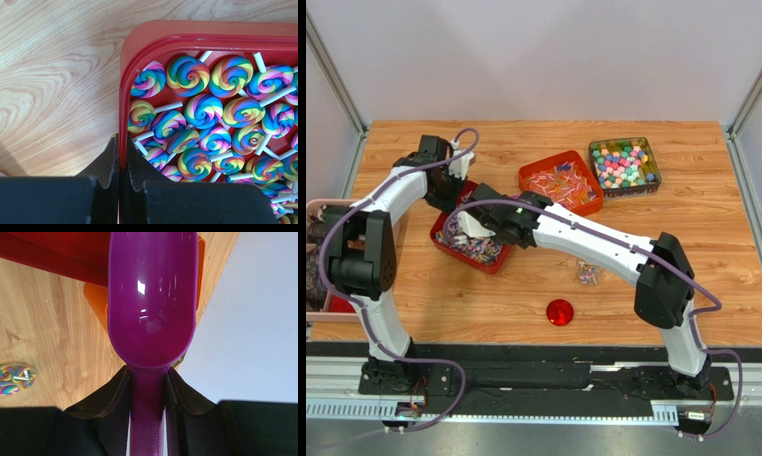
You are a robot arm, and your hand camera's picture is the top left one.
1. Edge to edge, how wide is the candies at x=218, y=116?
3 cm.
